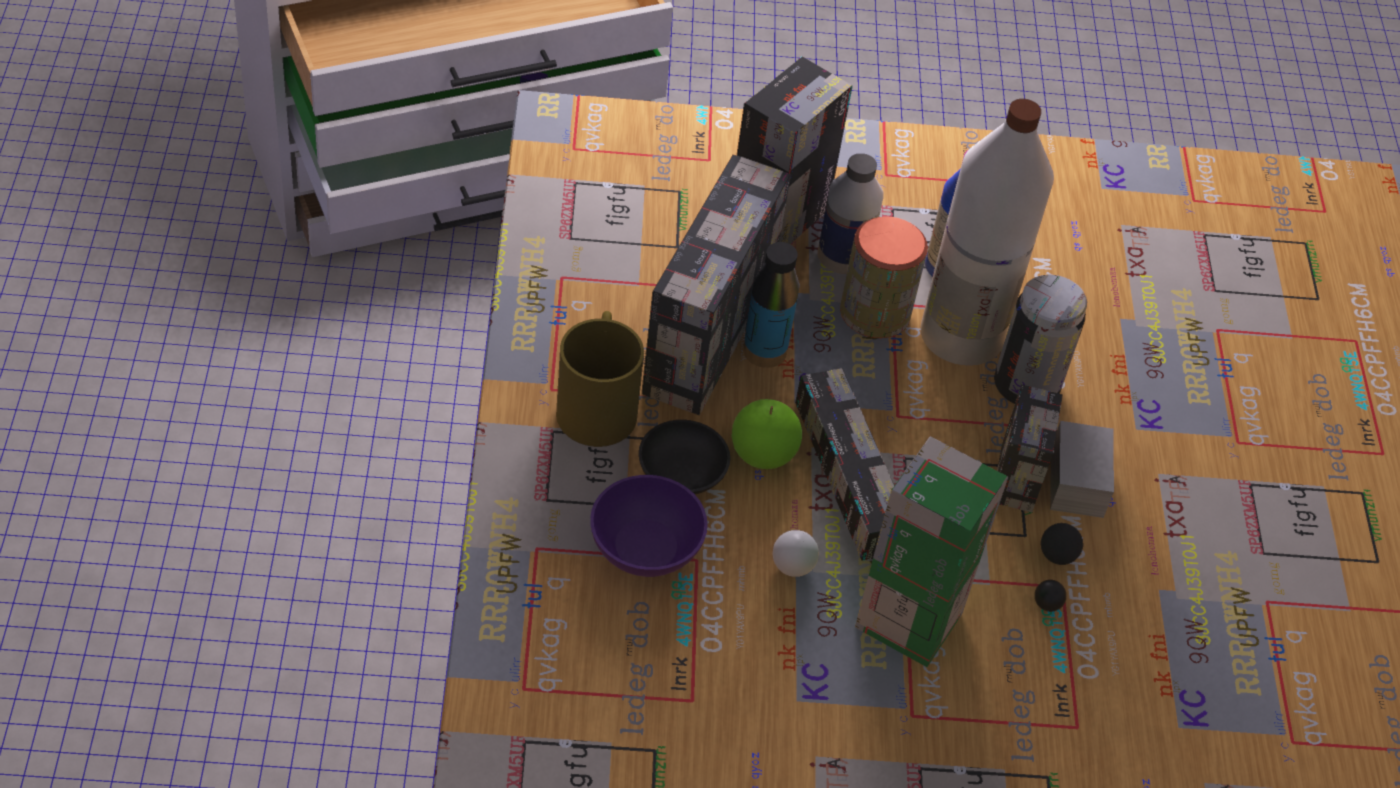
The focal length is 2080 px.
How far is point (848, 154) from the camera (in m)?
2.306
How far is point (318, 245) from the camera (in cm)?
331.8
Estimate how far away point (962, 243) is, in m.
2.005
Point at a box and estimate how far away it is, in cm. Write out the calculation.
Pixel: (712, 284)
Opposite edges: (663, 401), (755, 162)
Size in the image = sqrt((755 - 663)^2 + (401 - 162)^2) = 256 px
Physical size ≈ 25.4 cm
Depth = focal length * physical size / size in the image = 2080 * 25.4 / 256 = 206.4 cm
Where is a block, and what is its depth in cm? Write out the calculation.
Pixel: (1082, 469)
Opposite edges: (1076, 513), (1090, 425)
Size in the image = sqrt((1090 - 1076)^2 + (513 - 425)^2) = 89 px
Physical size ≈ 8.9 cm
Depth = focal length * physical size / size in the image = 2080 * 8.9 / 89 = 208.0 cm
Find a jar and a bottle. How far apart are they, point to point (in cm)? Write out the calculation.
Jar: at (1041, 336), depth ≈ 200.3 cm
Bottle: at (988, 240), depth ≈ 198.3 cm
Gap in the image plane ≈ 10.6 cm
Depth gap = 200.3 - 198.3 = 2.0 cm
Total distance = sqrt(gap in the image plane^2 + depth gap^2) = sqrt(10.6^2 + 2.0^2) = 10.8 cm
